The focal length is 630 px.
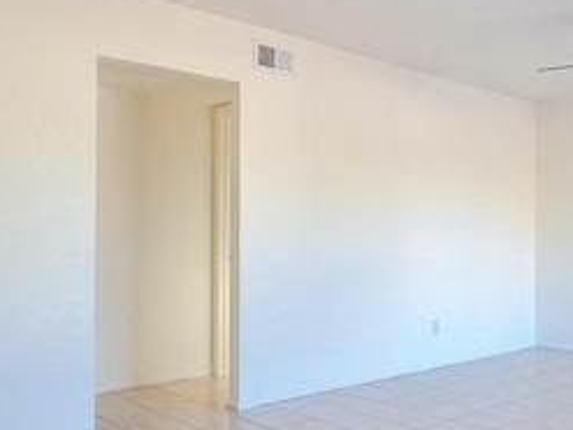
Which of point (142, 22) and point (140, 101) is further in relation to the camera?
point (140, 101)

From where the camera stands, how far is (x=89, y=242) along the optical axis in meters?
3.86

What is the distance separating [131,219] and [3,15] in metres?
2.11

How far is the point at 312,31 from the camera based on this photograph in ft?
15.1

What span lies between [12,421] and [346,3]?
10.1ft

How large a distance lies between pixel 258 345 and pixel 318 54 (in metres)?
2.22

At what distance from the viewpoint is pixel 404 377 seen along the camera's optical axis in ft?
17.3

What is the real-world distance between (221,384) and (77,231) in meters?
2.08

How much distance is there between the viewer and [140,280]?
17.7 feet

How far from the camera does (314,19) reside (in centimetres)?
434

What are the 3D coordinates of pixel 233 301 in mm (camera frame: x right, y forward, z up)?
(-345, 4480, -609)

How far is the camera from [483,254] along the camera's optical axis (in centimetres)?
615

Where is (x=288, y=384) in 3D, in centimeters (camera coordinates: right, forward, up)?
(4, 464, -126)

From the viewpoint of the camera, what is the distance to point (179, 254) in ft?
18.3

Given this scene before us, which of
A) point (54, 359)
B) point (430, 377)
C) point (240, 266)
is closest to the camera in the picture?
point (54, 359)

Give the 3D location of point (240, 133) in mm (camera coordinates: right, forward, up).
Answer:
(-289, 4467, 551)

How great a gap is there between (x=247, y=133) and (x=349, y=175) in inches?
38.0

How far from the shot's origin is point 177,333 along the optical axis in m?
5.54

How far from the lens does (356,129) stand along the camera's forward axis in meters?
5.10

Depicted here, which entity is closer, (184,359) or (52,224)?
(52,224)

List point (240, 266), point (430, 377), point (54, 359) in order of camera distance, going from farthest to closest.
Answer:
point (430, 377)
point (240, 266)
point (54, 359)

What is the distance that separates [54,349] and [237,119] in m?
1.88

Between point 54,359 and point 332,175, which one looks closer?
point 54,359
